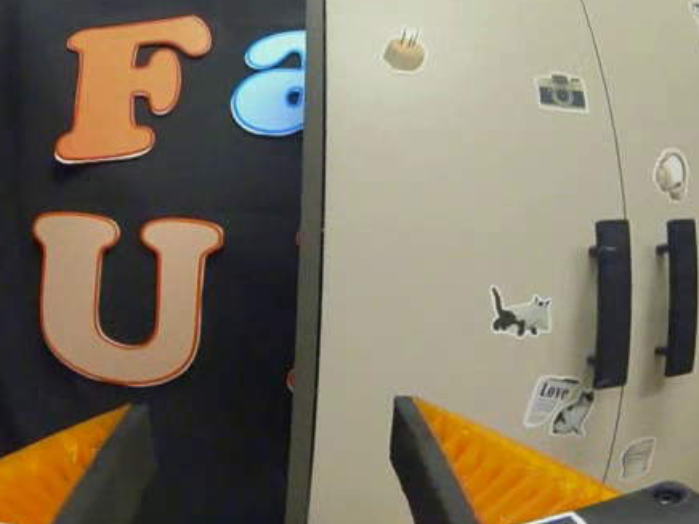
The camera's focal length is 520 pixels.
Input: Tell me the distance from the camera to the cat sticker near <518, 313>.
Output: approximately 0.391 m
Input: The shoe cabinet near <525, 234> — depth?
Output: approximately 0.395 m
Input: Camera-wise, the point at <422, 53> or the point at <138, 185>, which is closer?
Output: the point at <422, 53>
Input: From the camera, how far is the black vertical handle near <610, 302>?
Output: approximately 0.359 m
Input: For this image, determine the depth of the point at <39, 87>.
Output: approximately 0.753 m
